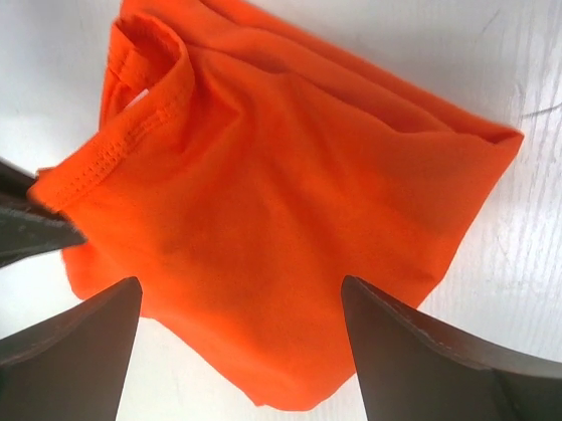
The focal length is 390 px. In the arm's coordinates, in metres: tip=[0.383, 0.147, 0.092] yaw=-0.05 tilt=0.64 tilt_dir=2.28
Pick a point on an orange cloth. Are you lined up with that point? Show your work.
Orange cloth: pixel (291, 201)
Where the gripper would land, going straight down: (287, 242)
Offset right in the picture ~ -0.002 m
Offset up in the picture ~ 0.019 m
Picture right, in the arm's axes = (cos(yaw), sin(yaw)) = (cos(-0.05), sin(-0.05)) = (0.999, -0.050)
Picture up, in the arm's axes = (-sin(yaw), cos(yaw)) = (0.050, 0.999)
Move = offset right * picture right + offset up * picture up = -0.002 * (0.999, -0.050) + 0.019 * (0.050, 0.999) = (-0.001, 0.019) m
New position = tip + move = (0.383, 0.147) + (-0.001, 0.019) = (0.382, 0.166) m
Distance to move = sqrt((-0.001)**2 + 0.019**2) = 0.019 m
Lined up (within 0.02 m)? 0.019 < 0.02, so yes
